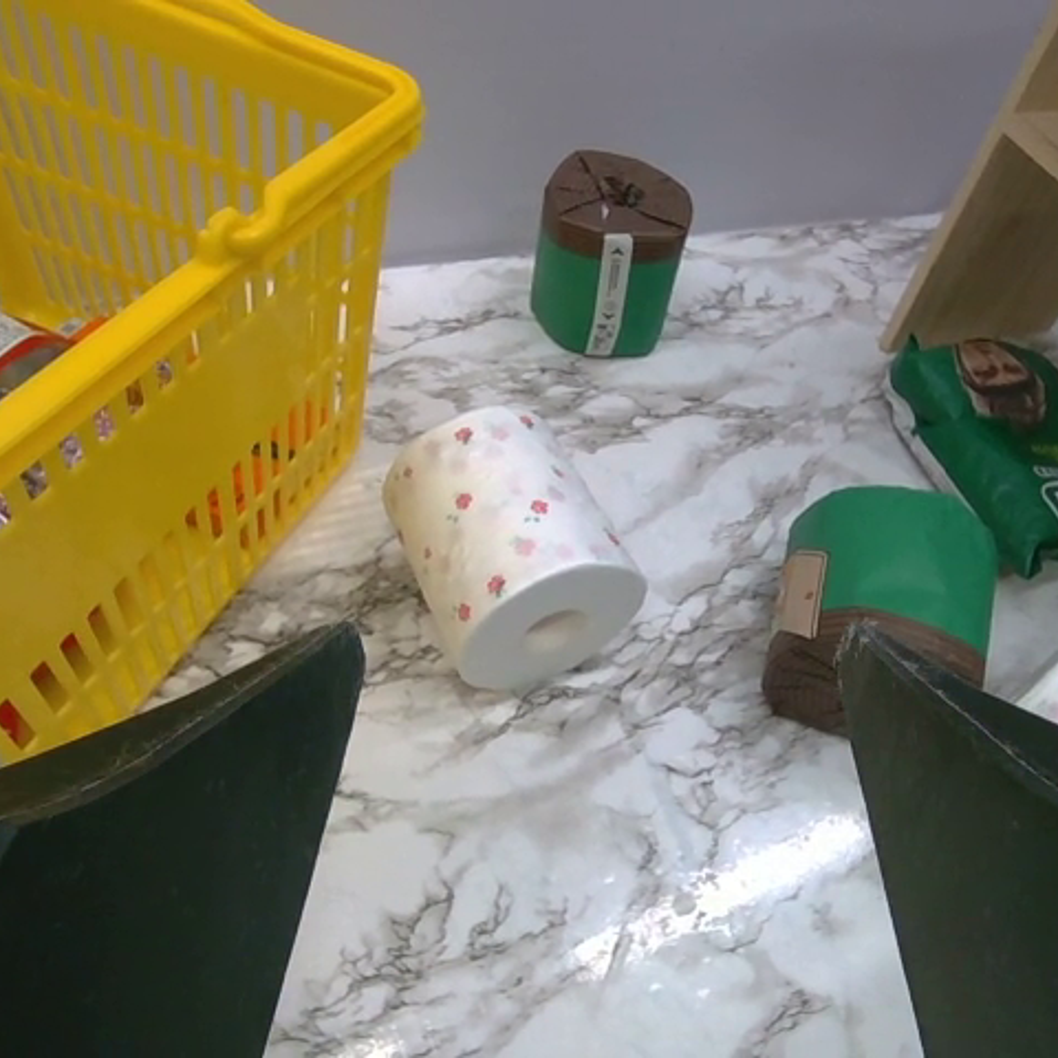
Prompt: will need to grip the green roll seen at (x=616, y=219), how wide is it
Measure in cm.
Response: 10.0 cm

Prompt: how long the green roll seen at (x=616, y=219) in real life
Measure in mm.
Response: 147 mm

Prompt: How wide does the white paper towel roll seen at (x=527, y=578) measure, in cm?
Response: 10.0 cm

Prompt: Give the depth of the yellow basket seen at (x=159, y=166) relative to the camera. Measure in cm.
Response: 46.8 cm

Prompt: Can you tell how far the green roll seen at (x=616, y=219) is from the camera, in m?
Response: 0.599 m

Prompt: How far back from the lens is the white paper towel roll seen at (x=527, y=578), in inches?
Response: 16.1 in

